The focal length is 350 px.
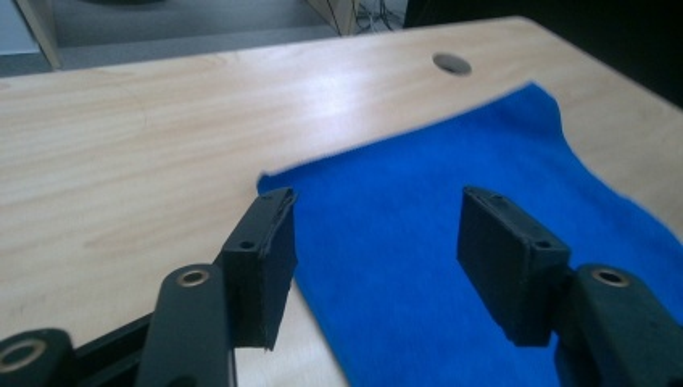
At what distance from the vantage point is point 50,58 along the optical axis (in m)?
1.13

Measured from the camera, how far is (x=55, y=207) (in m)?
0.21

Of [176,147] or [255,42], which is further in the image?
[255,42]

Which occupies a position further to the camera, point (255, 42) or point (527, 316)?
point (255, 42)

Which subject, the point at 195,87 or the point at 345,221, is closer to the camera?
the point at 345,221

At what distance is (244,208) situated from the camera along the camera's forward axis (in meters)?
0.23

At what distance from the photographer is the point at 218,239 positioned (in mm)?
217

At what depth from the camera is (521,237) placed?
0.07 m

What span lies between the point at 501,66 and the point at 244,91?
1.051 feet

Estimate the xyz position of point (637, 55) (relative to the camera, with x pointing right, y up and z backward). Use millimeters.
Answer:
(874, 409, -1028)

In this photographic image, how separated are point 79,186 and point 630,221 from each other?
1.377ft

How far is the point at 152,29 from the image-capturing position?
55.00 inches

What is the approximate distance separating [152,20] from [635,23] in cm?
172.1

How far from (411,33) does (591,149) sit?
25.3 centimetres

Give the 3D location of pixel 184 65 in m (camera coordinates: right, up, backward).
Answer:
(-0.148, 0.120, -0.326)

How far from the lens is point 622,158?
35.3cm

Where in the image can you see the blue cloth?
(451, 266)

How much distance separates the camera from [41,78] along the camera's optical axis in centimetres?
28.0
